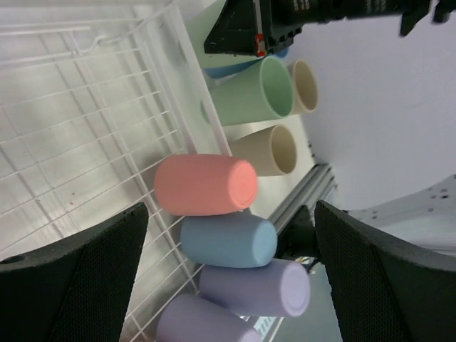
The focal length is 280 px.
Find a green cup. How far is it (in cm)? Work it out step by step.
Pixel: (258, 94)
Opposite edges: (245, 70), (263, 121)
Size in pixels = √((263 − 245)² + (121 − 70)²) = 54 px
True size ≈ 7.3 cm
Depth = focal length × true size / size in pixels = 280 × 7.3 / 54 = 37.9 cm
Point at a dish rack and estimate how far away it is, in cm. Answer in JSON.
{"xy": [105, 96], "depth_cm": 33.3}
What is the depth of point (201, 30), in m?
0.336
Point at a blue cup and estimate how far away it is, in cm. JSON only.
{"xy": [216, 73], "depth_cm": 45.6}
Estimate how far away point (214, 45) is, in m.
0.312
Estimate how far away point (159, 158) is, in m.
0.380
